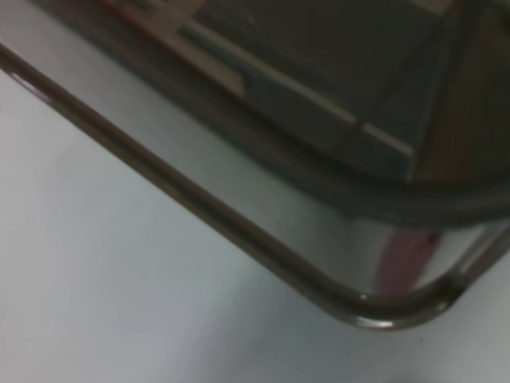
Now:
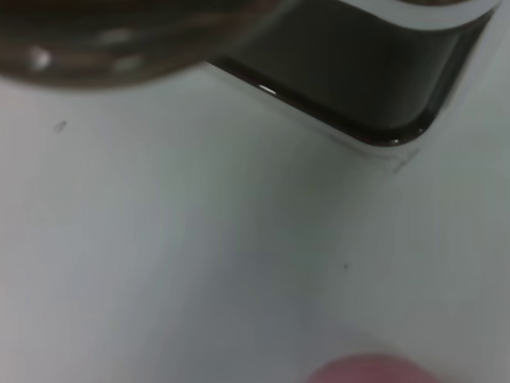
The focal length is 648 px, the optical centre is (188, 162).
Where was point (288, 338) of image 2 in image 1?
out of view
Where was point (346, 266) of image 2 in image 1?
[418, 337]
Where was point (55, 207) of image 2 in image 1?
[192, 269]
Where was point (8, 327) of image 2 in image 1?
[153, 358]
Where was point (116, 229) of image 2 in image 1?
[238, 291]
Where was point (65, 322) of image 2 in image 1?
[196, 359]
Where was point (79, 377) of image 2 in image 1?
out of view
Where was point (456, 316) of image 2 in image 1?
out of view
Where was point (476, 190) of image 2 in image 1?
out of view
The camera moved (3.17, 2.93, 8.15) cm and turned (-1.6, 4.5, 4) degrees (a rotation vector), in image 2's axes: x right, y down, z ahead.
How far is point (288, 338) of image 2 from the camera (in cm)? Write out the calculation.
Match in image 1: out of view, so can't triangulate
Depth by eye ~ 23.6 cm
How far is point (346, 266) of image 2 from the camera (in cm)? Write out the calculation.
Match in image 1: (418, 337)
Lens distortion: small
Without the rotation = (418, 337) rotated by (1.6, -4.5, -4) degrees = (371, 300)
Disparity in y = 300 - 266 = 34 px
Pixels from centre = 300 - 162 = 138 px
Depth = (focal length * move down - pixels from centre * move ahead) / disparity = (648 * 2.93 - 138 * 8.15) / 34 = (1898.64 - 1124.7) / 34 = 773.94 / 34 = 22.8 cm
